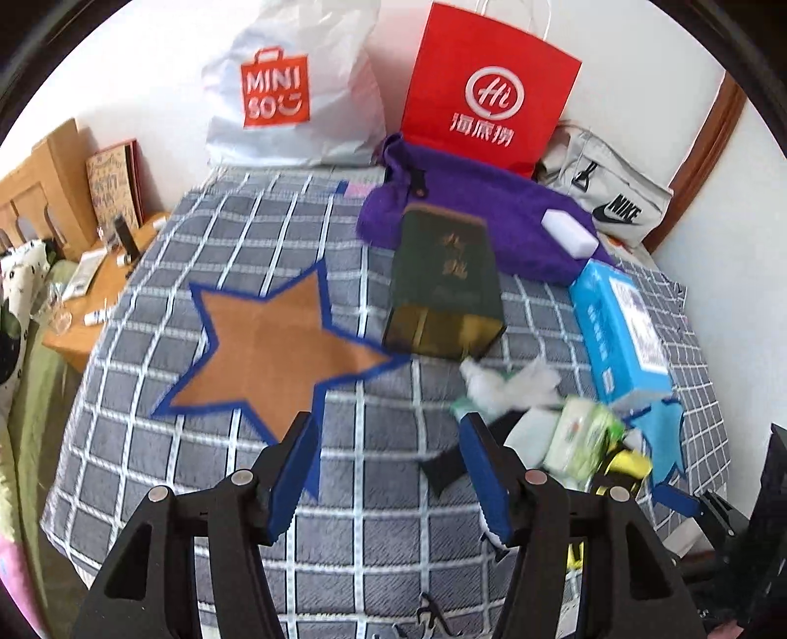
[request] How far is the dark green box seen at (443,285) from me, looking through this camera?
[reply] Somewhere near 19.9 cm.
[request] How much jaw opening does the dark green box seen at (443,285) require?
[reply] Close to 8.0 cm.
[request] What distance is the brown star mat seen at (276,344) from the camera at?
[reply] Roughly 21.9 cm.
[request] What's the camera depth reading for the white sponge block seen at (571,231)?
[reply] About 35.3 cm from the camera.
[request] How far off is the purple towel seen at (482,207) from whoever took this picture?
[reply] Around 37.8 cm.
